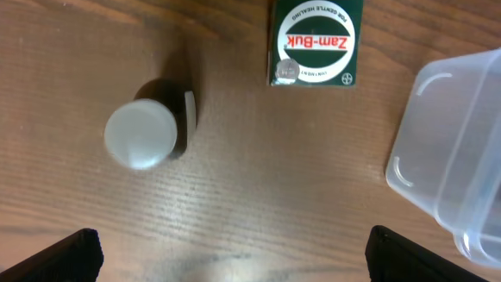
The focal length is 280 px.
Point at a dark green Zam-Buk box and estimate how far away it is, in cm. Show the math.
Location: (316, 21)
Edge pixels: (269, 39), (357, 42)
Apparent size = √((357 - 269)² + (42 - 39)²) = 88 px
Actual size ≈ 6.3 cm
Depth = focal length · actual size / apparent size = 280 · 6.3 / 88 = 20.0 cm
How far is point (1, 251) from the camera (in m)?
0.251
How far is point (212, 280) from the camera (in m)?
0.262
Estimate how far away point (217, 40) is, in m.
0.222
